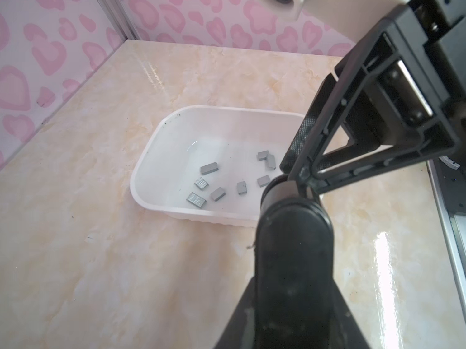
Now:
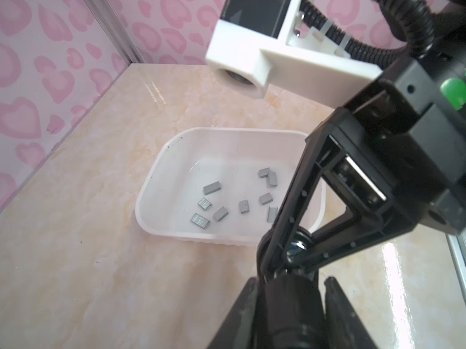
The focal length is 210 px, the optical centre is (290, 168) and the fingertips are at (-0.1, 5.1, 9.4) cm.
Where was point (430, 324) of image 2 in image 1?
[423, 306]
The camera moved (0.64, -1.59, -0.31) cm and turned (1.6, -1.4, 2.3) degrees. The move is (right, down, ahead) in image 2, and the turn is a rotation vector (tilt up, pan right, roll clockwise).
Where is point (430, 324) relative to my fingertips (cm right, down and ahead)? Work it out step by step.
In image 1: (423, 306)
Lens distortion: small, but non-square pixels can throw off triangulation
Estimated depth ≈ 24.4 cm
Right of the camera ≈ 16.4 cm
Down from the camera ≈ 17.0 cm
Offset = (right, down, depth) − fingertips = (16.4, 17.0, 24.4) − (-0.1, 5.1, 9.4) = (16.5, 11.9, 15.0) cm
Would closing now pinch that exact spot? no
